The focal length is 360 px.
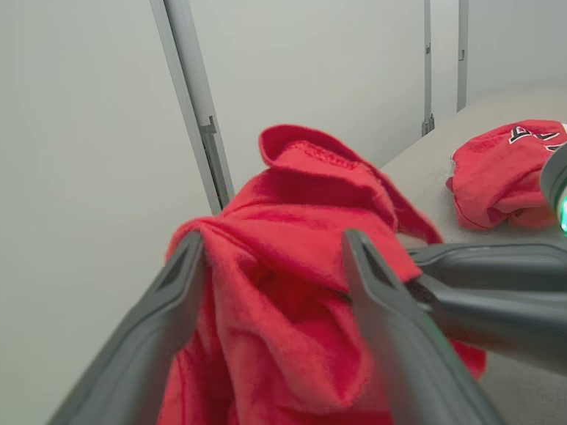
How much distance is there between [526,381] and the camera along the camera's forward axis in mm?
325

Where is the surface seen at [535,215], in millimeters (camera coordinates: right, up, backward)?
(270, -3, -377)

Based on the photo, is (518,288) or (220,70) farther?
(220,70)

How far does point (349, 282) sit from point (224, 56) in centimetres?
69.9

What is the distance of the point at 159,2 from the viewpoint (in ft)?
1.907

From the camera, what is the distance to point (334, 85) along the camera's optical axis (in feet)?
3.263

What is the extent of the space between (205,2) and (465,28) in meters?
0.998

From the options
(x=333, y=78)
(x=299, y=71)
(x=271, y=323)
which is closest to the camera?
(x=271, y=323)

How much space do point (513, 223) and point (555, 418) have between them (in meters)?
0.201

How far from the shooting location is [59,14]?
0.476 meters

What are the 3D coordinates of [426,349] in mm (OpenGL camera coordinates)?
(26, -25, -64)

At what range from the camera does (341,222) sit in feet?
0.371

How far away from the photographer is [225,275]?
0.098m

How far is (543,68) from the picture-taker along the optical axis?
1059mm

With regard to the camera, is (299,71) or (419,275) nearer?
(419,275)

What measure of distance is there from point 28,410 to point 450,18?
161.1 cm

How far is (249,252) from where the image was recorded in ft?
0.343

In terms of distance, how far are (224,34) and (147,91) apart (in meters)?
0.208

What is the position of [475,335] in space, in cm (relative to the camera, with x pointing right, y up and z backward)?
(5.1, -3.3, -9.3)

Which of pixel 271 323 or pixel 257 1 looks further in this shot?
pixel 257 1

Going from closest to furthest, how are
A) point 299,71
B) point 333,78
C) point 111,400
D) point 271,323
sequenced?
1. point 111,400
2. point 271,323
3. point 299,71
4. point 333,78

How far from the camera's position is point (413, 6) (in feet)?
4.194

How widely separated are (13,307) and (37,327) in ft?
0.158
